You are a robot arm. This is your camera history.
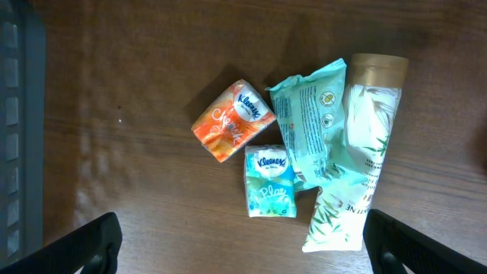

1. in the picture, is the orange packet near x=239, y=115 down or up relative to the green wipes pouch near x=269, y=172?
Up.
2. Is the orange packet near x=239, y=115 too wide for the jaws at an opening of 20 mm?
Yes.
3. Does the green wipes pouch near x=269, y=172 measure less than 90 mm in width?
Yes.
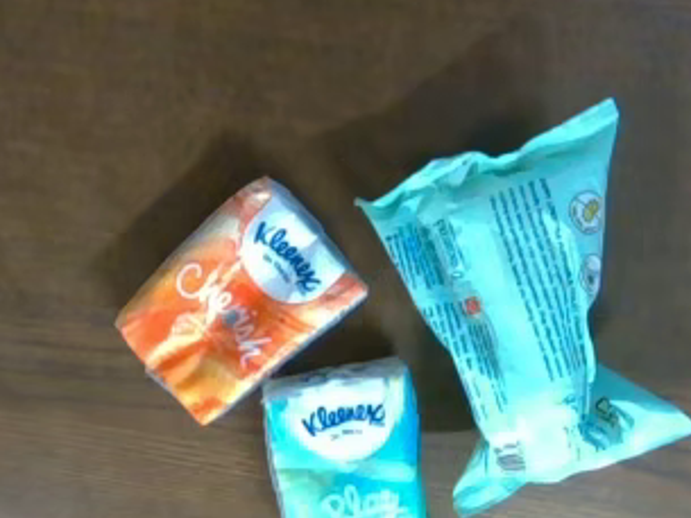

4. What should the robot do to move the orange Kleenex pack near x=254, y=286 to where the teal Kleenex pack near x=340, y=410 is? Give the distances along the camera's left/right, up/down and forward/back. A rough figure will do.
29 mm right / 42 mm down / 0 mm forward.
